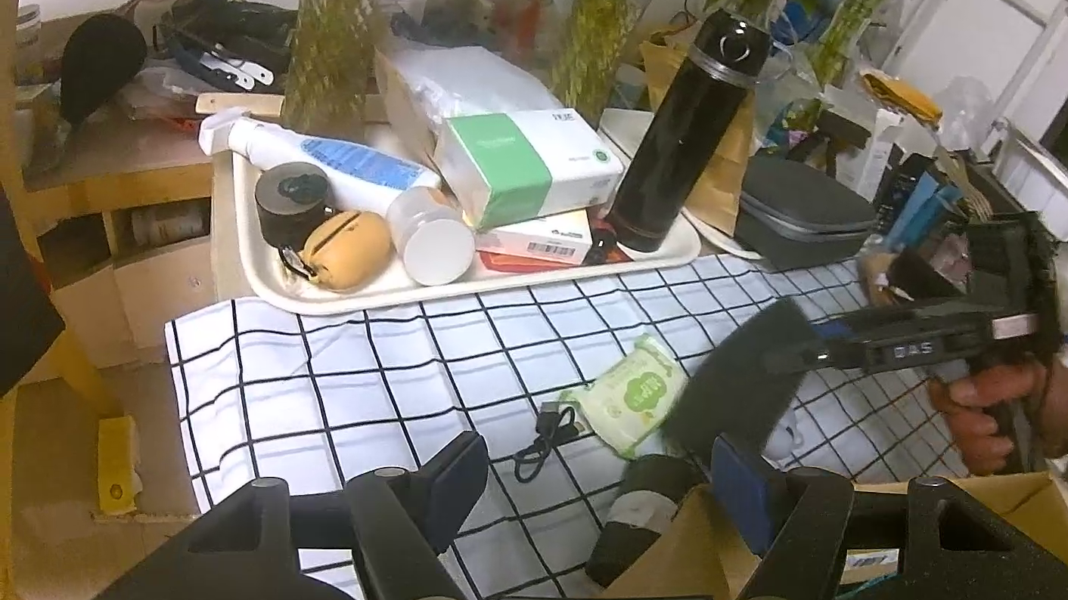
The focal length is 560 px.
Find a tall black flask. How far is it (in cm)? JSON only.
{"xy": [728, 52], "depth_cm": 41.3}
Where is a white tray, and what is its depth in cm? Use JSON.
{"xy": [271, 280], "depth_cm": 34.0}
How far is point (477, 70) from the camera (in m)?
0.506
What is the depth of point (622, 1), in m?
0.473
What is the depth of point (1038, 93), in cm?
98.5
